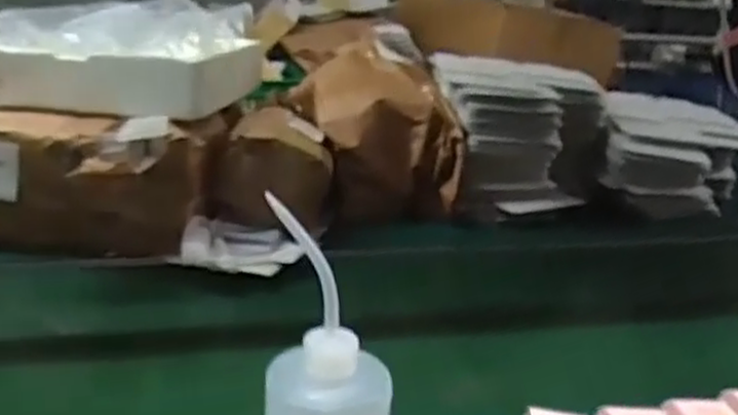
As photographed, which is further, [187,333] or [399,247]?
[399,247]

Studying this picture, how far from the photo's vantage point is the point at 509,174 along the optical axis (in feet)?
3.791

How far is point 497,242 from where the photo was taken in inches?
46.37

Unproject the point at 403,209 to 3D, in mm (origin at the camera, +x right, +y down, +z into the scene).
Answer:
(48, 2, 1117)

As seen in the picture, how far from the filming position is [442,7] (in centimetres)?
208.2

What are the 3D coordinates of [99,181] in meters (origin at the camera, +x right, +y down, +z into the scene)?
(-0.303, -0.029, 0.914)

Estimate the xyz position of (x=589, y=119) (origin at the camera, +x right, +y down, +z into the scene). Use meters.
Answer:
(0.326, -0.130, 1.219)

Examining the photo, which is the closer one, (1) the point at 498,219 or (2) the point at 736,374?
(2) the point at 736,374

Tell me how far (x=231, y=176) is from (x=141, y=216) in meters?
0.134

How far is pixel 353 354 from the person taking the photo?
48.2 cm

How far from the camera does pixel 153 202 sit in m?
0.928

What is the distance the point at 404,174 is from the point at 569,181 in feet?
0.914

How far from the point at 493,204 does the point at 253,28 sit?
902 mm

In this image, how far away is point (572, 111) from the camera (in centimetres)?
120.4

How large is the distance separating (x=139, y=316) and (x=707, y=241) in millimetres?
856

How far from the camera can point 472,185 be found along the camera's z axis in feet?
3.758

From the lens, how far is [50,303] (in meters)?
0.944

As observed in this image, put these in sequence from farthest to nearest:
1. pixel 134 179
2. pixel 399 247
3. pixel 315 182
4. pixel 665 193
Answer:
pixel 665 193
pixel 399 247
pixel 315 182
pixel 134 179

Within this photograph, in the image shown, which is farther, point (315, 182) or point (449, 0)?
point (449, 0)

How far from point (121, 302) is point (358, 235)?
0.318 meters

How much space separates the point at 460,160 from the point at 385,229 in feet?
0.466

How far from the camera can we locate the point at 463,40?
2082 mm

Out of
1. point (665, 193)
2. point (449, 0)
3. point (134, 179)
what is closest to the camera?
point (134, 179)
